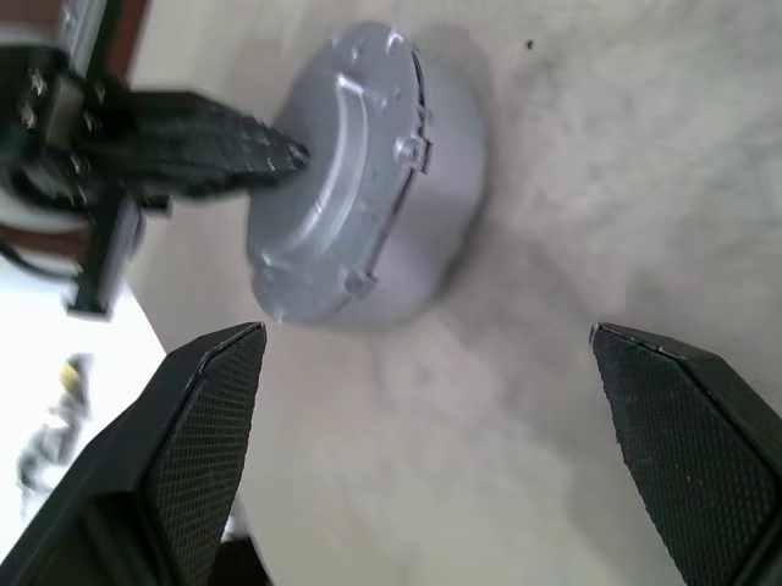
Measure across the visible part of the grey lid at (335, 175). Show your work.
Real span ≈ 8.6 cm
Edges: (277, 318), (394, 31)
Span in the image = √((394 − 277)² + (318 − 31)²) = 310 px
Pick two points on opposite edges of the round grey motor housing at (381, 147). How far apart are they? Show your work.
Real span ≈ 7.6 cm
Edges: (325, 325), (414, 47)
Span in the image = √((414 − 325)² + (325 − 47)²) = 292 px
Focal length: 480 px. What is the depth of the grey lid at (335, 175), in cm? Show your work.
Depth = focal length × real span ÷ span in the image = 480 × 8.6 ÷ 310 = 13.3 cm
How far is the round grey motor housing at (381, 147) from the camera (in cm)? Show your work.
Depth = focal length × real span ÷ span in the image = 480 × 7.6 ÷ 292 = 12.5 cm
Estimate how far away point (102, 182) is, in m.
0.148
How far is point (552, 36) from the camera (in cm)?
12.4
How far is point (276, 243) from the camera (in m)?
0.139
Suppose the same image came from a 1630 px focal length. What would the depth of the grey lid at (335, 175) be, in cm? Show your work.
Depth = focal length × real span ÷ span in the image = 1630 × 8.6 ÷ 310 = 45.2 cm
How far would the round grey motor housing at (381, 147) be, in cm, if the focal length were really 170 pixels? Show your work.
Depth = focal length × real span ÷ span in the image = 170 × 7.6 ÷ 292 = 4.4 cm
